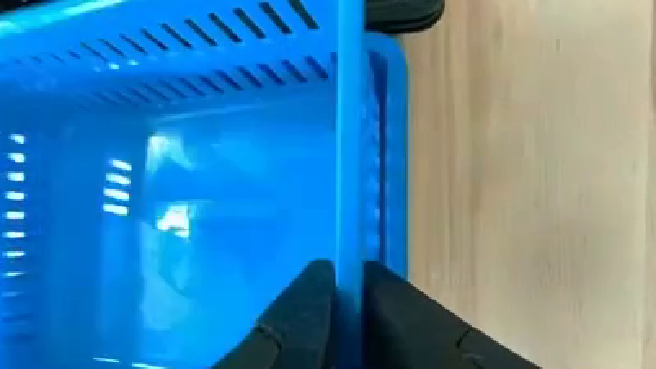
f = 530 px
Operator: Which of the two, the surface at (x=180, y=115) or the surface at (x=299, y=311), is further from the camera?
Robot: the surface at (x=180, y=115)
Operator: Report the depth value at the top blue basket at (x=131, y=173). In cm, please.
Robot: 18.4 cm
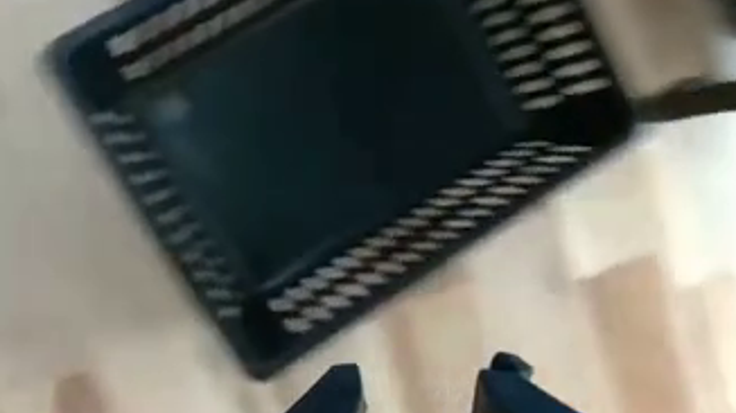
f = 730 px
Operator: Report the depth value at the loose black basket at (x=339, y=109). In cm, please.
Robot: 27.0 cm
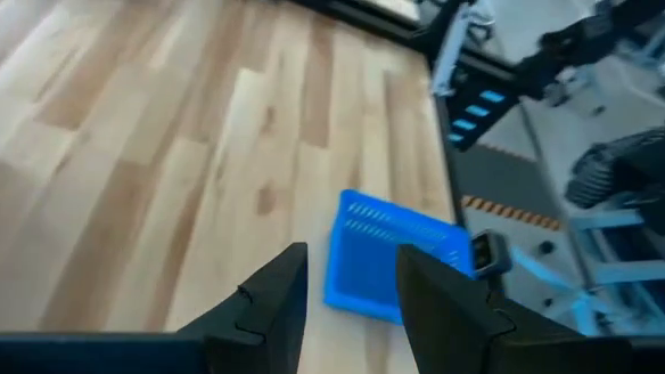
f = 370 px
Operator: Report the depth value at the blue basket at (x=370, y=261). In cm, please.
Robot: 40.8 cm
